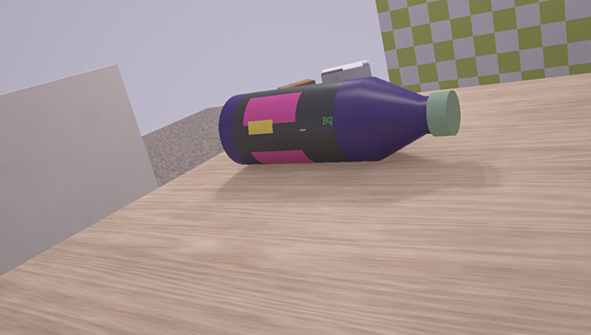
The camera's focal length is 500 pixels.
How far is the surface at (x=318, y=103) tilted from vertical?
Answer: 43°
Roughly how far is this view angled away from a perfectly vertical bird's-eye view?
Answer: 73°
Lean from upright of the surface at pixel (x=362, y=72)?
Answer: 0°
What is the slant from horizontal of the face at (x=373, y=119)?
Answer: 77°
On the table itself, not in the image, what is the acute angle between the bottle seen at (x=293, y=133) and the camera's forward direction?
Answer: 53°
